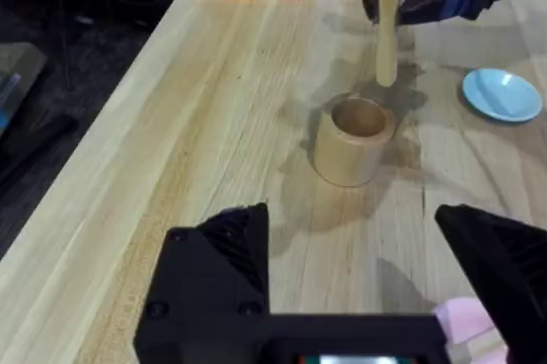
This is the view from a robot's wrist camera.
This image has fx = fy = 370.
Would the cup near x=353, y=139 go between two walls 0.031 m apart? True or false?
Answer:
False.
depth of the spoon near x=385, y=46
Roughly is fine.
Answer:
23 cm.
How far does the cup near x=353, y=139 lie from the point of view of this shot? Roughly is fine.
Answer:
28 cm.
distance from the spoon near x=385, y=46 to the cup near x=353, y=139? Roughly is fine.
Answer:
7 cm.
